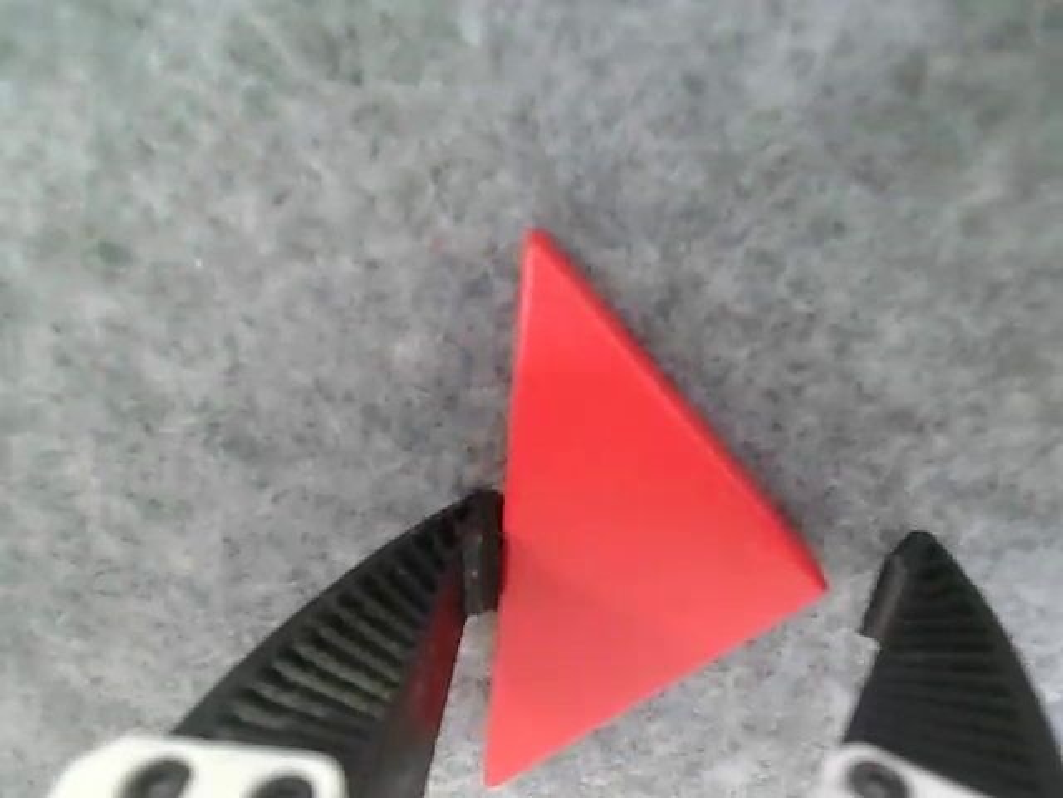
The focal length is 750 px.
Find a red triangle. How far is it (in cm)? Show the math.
Position in the image: (651, 561)
Edge pixels: (505, 507), (787, 527)
Size in the image = √((787 − 505)² + (527 − 507)²) = 283 px
Real size ≈ 4.1 cm
Distance from the camera = focal length × real size ÷ size in the image = 750 × 4.1 ÷ 283 = 10.9 cm
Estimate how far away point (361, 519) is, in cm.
12.1
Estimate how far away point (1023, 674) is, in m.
0.086
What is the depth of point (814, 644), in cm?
12.9
